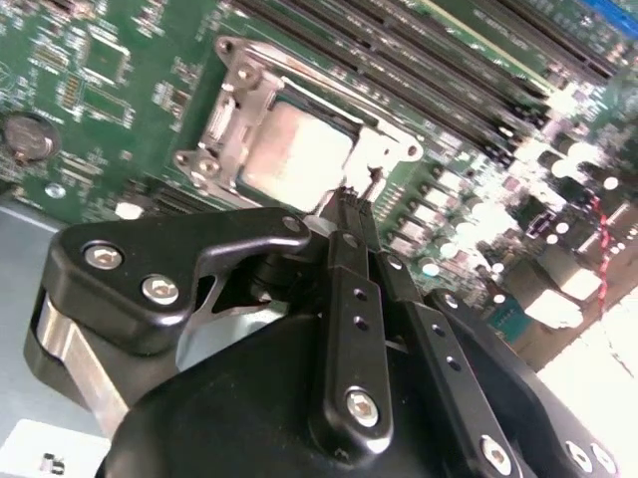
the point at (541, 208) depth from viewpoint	8 in
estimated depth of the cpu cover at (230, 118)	7 in
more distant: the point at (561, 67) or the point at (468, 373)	the point at (561, 67)
